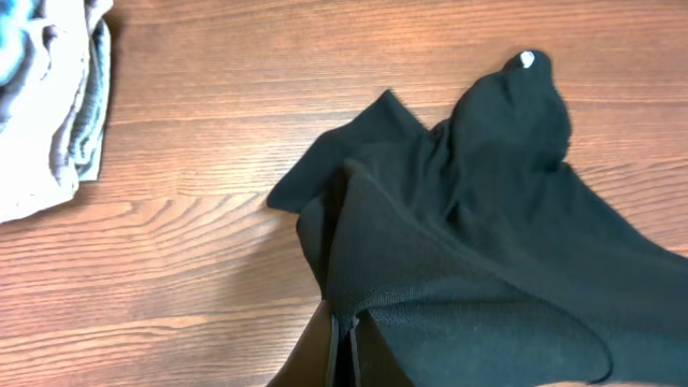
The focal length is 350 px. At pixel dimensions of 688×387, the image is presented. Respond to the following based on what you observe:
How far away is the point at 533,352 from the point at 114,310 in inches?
17.35

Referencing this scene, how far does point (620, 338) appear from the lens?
15.41 inches

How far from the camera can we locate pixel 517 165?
443 mm

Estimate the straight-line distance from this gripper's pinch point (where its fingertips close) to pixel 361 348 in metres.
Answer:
0.030

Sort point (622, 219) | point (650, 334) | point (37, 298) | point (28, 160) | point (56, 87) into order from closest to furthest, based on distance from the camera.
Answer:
point (28, 160), point (56, 87), point (37, 298), point (650, 334), point (622, 219)

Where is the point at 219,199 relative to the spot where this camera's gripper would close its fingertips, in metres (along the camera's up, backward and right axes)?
(0.028, -0.289, -0.137)

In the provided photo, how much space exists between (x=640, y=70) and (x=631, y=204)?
208 mm

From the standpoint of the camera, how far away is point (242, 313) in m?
0.370

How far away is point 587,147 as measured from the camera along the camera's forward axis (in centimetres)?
47.6

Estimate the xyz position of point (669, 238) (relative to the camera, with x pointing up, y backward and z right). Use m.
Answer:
(-0.060, -0.475, 0.445)

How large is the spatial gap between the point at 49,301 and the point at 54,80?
0.700 ft

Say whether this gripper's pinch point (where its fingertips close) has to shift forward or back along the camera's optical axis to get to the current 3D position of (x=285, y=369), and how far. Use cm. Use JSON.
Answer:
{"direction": "back", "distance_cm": 3.6}

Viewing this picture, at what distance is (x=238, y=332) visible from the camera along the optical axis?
36.6 centimetres

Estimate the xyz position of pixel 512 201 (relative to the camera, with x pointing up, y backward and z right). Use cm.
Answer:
(-0.9, -43.2, 20.7)

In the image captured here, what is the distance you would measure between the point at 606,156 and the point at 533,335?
0.280 meters

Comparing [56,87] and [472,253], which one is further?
[472,253]

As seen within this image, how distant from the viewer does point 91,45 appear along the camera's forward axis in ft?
1.107

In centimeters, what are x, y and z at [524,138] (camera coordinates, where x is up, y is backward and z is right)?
(7.3, -45.0, 23.1)

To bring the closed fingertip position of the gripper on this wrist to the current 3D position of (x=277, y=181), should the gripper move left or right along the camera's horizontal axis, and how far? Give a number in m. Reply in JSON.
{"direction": "left", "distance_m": 0.076}

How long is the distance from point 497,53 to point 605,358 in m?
0.397

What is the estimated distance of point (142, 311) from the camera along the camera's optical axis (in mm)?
354

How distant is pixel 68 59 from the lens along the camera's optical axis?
0.303m

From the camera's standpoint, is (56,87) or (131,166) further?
(131,166)

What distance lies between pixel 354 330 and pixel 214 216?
1.110 ft

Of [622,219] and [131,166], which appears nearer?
[131,166]

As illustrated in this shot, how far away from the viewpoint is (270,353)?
36.8 centimetres

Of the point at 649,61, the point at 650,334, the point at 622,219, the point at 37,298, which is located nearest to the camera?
the point at 37,298
